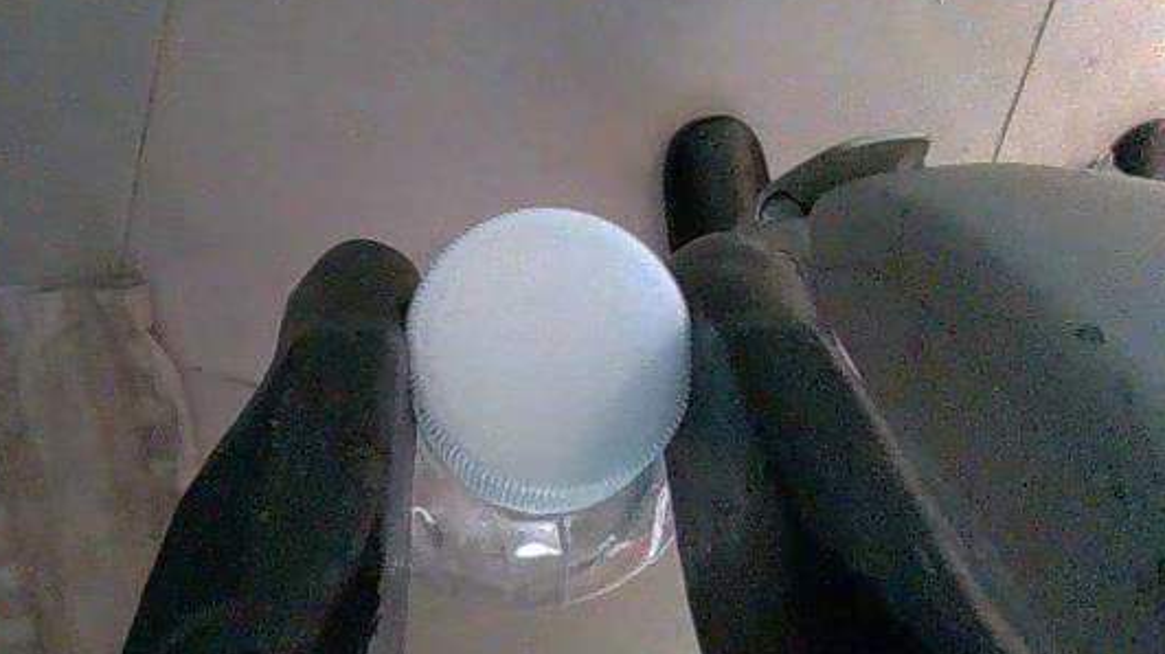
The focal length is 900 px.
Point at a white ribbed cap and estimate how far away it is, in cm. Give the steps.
Location: (547, 361)
Edge pixels: (548, 209), (548, 512)
Size in pixels = 512 - 209 = 303 px
True size ~ 2.9 cm
Distance from the camera = focal length * true size / size in pixels = 900 * 2.9 / 303 = 8.6 cm
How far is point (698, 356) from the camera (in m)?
0.084
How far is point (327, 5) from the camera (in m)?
0.607
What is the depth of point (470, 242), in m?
0.087
